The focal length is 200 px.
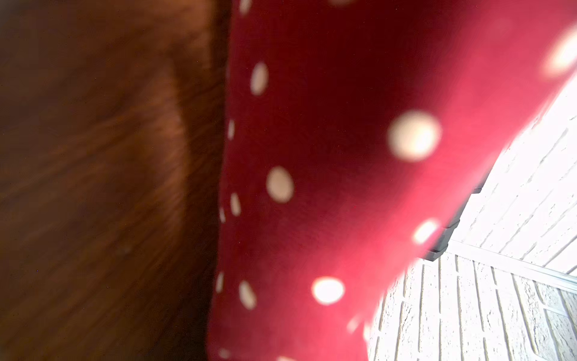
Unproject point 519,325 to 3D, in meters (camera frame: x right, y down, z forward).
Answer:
(0.563, 0.325, 0.481)

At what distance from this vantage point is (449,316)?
50.7cm

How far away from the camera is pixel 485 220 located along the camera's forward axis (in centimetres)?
58.0

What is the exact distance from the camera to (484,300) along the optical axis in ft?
1.715

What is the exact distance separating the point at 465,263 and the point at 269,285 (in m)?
0.792

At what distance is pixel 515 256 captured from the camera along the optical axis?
1.935ft

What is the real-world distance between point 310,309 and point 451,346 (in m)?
0.659

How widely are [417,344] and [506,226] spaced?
0.394 meters

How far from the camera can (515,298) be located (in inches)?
20.43

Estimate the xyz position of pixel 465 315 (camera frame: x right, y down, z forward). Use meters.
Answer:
(0.457, 0.318, 0.504)

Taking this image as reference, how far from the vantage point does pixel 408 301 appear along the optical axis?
539 mm

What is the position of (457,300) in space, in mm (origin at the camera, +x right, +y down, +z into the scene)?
(457, 295, 529)

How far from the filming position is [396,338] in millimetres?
488

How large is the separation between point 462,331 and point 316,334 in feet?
2.227

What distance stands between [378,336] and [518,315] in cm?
34.7

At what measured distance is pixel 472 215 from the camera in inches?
23.25

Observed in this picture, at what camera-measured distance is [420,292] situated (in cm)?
55.1
